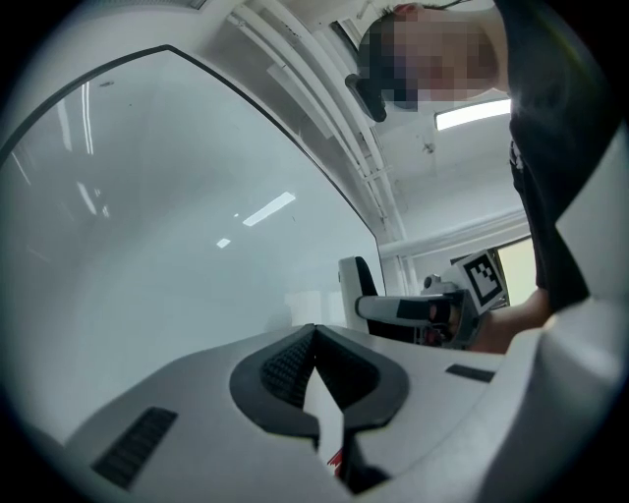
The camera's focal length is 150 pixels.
depth at the surface at [433, 259] = 2.08 m.
closest between the surface at [222, 157] and the surface at [428, 180] = The surface at [222, 157].
deeper object, the surface at [325, 276] vs the surface at [401, 315] = The surface at [325, 276].
the surface at [428, 180] to the surface at [361, 133] straight line = 1.81 m.
depth to the surface at [361, 133] = 1.44 m.
